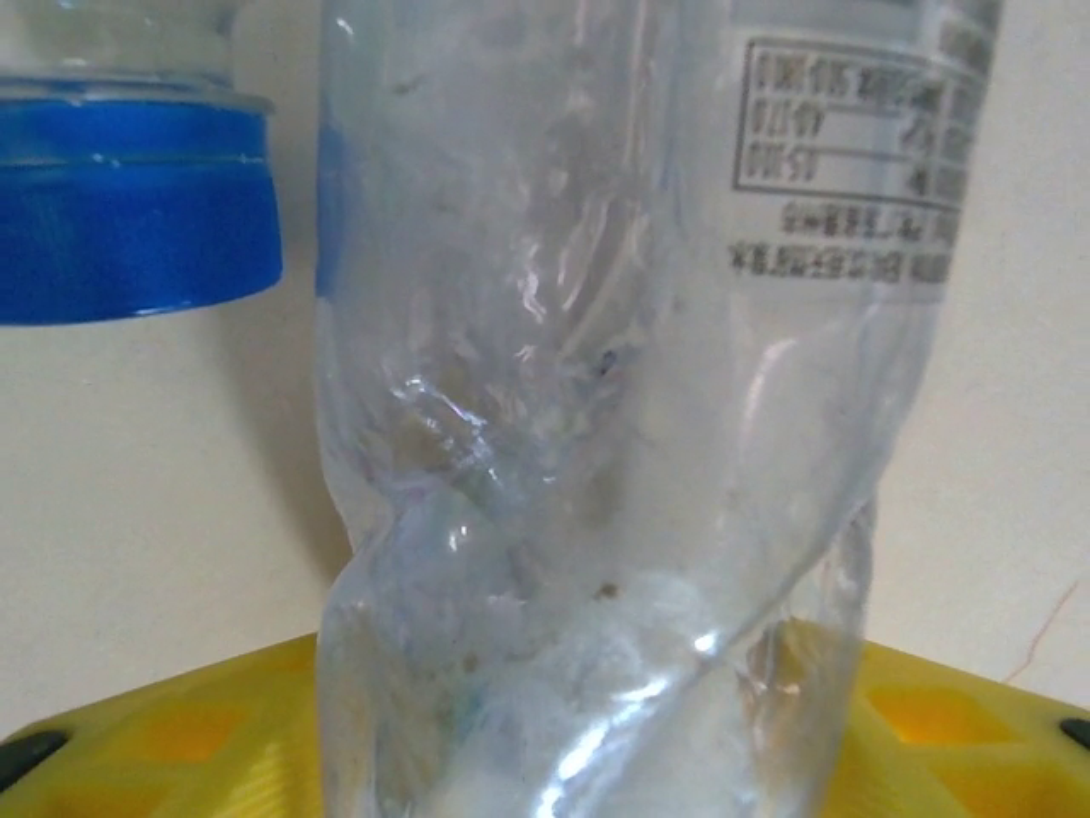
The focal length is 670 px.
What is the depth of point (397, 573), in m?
0.077
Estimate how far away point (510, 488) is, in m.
0.079
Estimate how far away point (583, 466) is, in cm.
8.2
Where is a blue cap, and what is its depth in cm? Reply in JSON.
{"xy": [138, 205], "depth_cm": 5.4}
